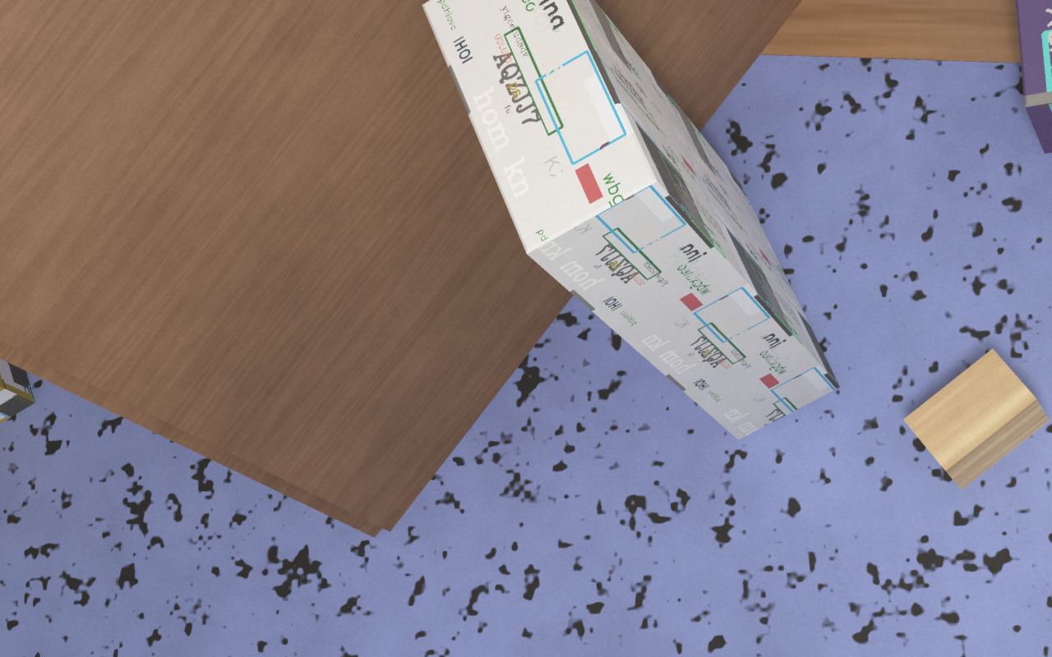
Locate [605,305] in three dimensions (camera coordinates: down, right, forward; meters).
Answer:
(-0.007, 0.022, 0.555)

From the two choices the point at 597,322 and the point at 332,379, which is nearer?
the point at 332,379

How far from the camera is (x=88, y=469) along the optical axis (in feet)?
2.557

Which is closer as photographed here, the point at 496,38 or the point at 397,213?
the point at 496,38

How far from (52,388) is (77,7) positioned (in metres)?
0.347

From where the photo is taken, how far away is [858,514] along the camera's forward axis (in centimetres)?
65.2

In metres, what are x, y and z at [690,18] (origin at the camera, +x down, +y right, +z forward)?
(-0.105, 0.056, 0.673)

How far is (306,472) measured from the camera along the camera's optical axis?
65.7 centimetres

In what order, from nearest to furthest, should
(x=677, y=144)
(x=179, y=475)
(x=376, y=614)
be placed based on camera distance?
(x=677, y=144) → (x=376, y=614) → (x=179, y=475)

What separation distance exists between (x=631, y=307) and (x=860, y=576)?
143 millimetres

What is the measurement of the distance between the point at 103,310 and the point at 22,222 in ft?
0.154

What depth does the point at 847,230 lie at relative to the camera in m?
0.684

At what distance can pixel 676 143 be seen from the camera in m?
0.588

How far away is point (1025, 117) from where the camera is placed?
67.2 cm

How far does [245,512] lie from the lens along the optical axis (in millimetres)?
745

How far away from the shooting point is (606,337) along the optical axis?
708mm

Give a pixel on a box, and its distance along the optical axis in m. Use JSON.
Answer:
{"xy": [631, 204], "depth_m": 0.513}

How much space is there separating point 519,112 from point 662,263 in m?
0.058
